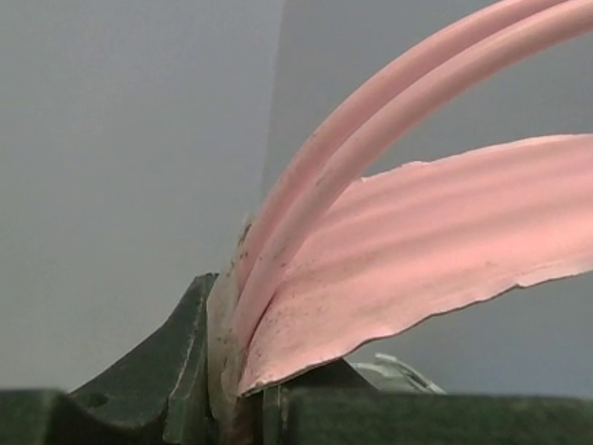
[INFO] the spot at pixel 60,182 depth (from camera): 18.1 in.
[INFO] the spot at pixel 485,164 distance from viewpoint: 4.1 in.
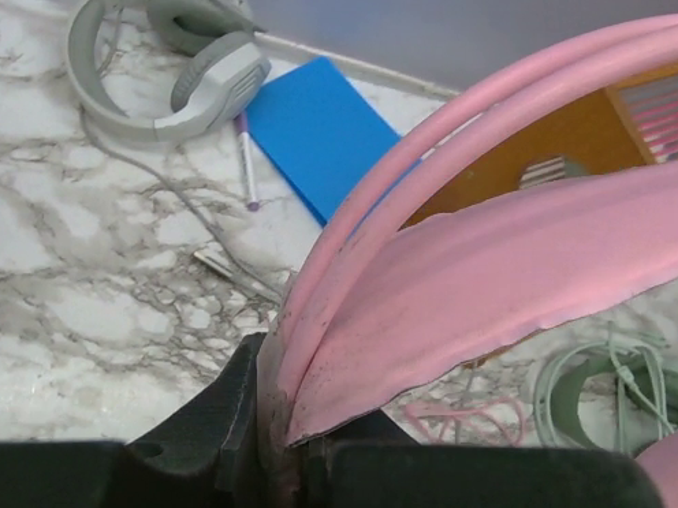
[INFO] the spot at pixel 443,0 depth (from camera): 24.7 in.
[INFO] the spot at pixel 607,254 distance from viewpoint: 3.5 in.
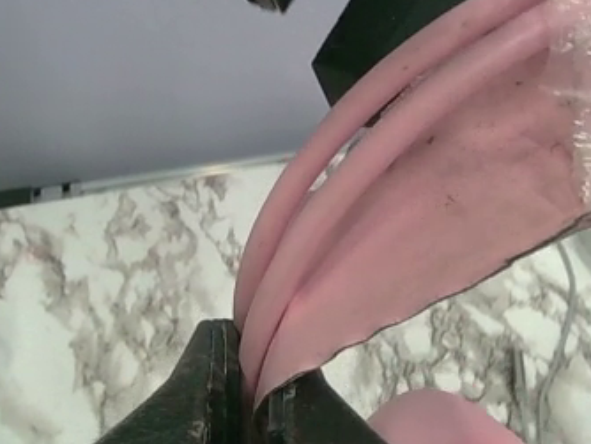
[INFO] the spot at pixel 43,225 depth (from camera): 26.2 in.
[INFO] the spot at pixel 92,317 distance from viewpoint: 23.1 in.
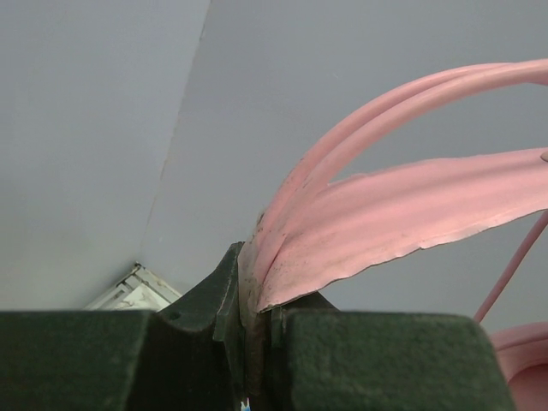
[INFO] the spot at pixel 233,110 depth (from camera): 19.3 in.
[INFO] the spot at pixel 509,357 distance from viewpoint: 6.5 in.
